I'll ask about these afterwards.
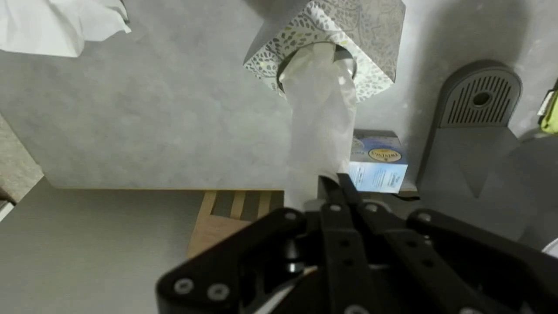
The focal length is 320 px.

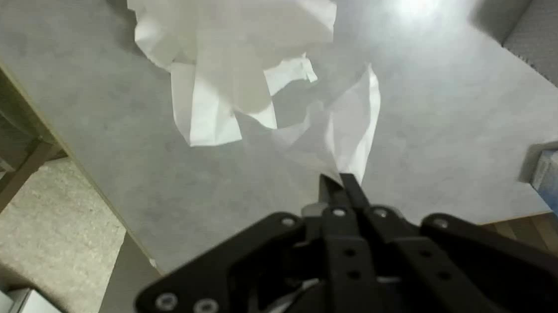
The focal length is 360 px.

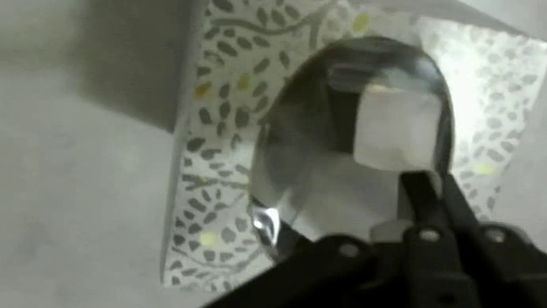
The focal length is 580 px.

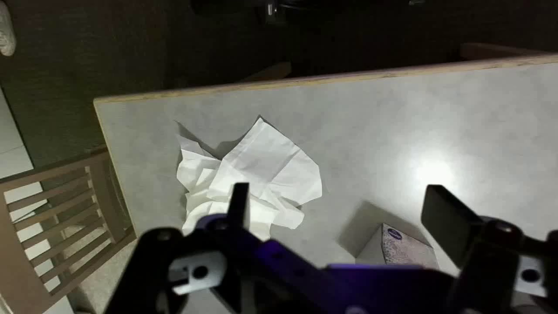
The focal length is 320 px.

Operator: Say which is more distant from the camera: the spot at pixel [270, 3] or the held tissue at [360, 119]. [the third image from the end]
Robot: The spot at pixel [270, 3].
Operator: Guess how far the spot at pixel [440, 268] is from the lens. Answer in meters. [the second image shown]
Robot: 0.092m.
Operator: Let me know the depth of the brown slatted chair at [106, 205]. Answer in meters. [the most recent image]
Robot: 1.200m.
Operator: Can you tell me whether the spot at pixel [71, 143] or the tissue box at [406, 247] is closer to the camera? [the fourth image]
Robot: The tissue box at [406, 247].
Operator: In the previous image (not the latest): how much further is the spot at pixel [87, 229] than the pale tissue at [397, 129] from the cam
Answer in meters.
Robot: 0.183m.
